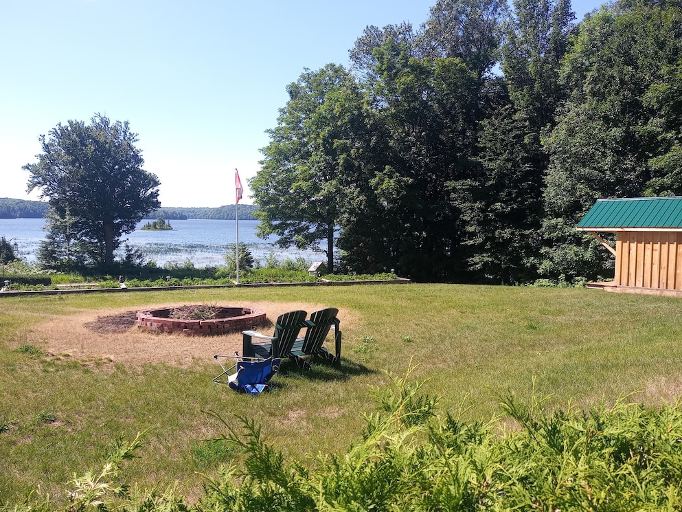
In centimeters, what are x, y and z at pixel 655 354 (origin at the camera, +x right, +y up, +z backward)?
(474, -149, -769)

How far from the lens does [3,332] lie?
10.3 m

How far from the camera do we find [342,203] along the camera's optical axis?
28828mm

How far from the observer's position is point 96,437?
221 inches

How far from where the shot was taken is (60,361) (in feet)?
27.6

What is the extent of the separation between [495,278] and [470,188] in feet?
17.3

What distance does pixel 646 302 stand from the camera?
13.8m

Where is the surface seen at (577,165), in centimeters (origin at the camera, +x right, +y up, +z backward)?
(1143, 438, -2491)

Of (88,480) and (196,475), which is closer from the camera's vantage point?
(88,480)

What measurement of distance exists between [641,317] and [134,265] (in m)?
31.7

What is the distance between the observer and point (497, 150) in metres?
28.7

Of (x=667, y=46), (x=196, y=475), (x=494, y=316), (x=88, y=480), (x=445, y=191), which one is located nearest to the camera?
(x=88, y=480)

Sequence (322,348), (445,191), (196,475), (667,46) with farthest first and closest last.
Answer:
1. (445,191)
2. (667,46)
3. (322,348)
4. (196,475)

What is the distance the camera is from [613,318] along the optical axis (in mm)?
11737

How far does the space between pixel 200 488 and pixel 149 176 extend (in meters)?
37.5

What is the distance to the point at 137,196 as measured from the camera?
38.1m

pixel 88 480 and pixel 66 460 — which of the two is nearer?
pixel 88 480

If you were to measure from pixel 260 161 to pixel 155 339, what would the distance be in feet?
78.6

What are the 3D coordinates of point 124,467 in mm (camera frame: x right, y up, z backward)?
(-1997, -1956, -4845)

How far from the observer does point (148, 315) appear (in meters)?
11.3

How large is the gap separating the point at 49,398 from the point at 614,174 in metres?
24.4

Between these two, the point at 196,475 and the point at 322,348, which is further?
the point at 322,348

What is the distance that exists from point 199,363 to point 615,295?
12.5m
